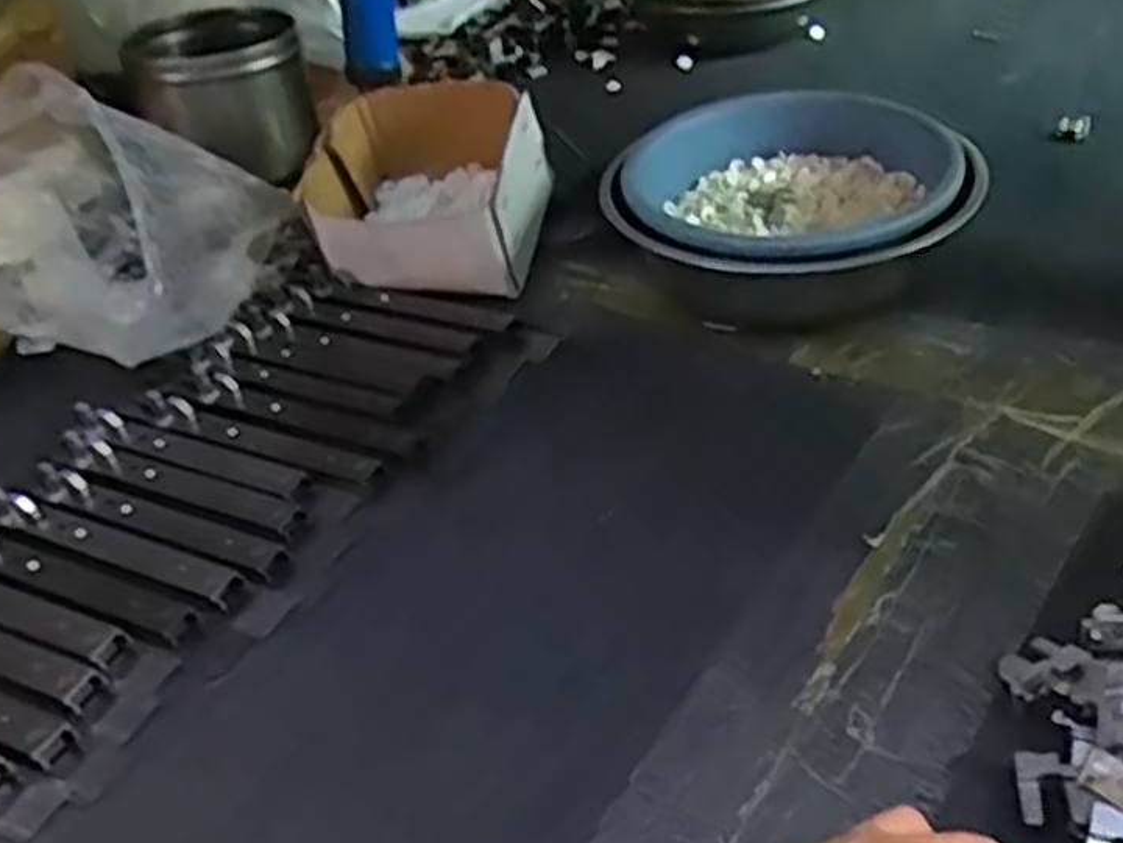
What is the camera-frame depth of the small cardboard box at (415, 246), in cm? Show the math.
Edges: (294, 190), (552, 189)
Physical span across the view ≈ 17.3 cm
Span in the image = √((552 − 294)² + (190 − 189)²) = 258 px
Focal length ≈ 1100 px
Depth = focal length × physical span ÷ span in the image = 1100 × 17.3 ÷ 258 = 73.8 cm
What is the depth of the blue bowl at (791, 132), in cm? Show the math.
Edges: (599, 184), (966, 181)
Physical span across the view ≈ 22.6 cm
Span in the image = √((966 − 599)² + (184 − 181)²) = 367 px
Depth = focal length × physical span ÷ span in the image = 1100 × 22.6 ÷ 367 = 67.7 cm
